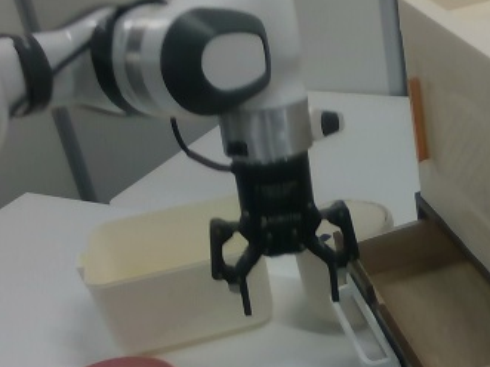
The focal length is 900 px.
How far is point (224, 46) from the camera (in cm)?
74.6
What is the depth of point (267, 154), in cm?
84.1
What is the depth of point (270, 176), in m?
0.856
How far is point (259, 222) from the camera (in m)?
0.897
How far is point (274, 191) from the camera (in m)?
0.861
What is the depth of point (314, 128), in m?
0.874
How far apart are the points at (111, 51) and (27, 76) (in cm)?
7.2
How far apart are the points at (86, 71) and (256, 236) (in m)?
0.223
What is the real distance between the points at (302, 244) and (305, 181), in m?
0.067
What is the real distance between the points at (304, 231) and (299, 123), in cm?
11.2
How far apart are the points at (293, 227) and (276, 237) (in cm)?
2.3
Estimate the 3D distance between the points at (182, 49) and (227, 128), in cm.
12.5
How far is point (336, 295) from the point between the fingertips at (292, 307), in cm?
4.9
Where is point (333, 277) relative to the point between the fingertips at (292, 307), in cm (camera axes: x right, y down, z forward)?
4.4, -3.1, -1.5
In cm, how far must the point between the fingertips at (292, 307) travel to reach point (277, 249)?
7.1
